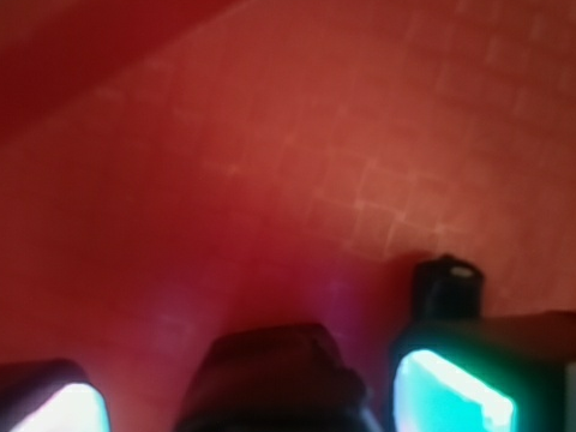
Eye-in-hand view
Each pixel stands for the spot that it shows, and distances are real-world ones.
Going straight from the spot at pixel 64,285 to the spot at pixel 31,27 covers 48 mm.
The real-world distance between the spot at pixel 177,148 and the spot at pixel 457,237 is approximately 59 mm.
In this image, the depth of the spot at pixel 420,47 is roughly 81 mm.
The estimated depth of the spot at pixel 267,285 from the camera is 78 mm.
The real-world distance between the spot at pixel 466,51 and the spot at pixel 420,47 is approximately 9 mm.
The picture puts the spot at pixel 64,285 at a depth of 76 mm.
